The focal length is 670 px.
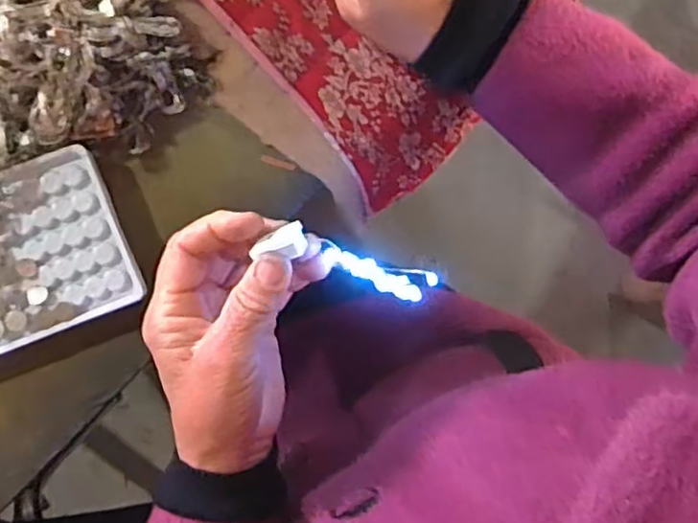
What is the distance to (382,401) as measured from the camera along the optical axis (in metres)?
0.502

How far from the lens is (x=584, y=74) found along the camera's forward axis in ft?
1.177

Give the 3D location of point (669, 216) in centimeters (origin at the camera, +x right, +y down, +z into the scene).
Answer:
(18.1, -2.6, 37.7)

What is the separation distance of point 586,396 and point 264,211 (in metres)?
0.221

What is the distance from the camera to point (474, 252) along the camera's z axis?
133.7 centimetres

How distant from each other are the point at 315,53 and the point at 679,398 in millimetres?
286

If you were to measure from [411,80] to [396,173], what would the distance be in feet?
0.207

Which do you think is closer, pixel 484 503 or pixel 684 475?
pixel 684 475

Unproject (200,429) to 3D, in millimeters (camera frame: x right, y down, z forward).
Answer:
(-77, 87, 346)

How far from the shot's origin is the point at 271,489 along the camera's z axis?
39.2 cm

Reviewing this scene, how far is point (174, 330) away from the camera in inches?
13.82

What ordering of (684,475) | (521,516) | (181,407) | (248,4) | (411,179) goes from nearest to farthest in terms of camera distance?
(684,475)
(521,516)
(181,407)
(248,4)
(411,179)

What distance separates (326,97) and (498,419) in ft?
0.706

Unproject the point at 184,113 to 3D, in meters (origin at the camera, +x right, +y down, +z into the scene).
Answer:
(-0.101, -0.091, 0.411)

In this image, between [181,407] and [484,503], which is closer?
[484,503]

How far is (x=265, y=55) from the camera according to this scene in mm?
399

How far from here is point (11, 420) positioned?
40.0cm

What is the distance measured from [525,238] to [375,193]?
33.37 inches

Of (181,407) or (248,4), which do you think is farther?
(248,4)

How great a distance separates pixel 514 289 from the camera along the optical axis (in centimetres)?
130.4

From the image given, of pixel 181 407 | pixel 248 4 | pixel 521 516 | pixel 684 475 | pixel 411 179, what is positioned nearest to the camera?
pixel 684 475

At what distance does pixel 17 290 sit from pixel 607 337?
1042 millimetres

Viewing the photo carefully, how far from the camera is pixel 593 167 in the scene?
1.264 feet
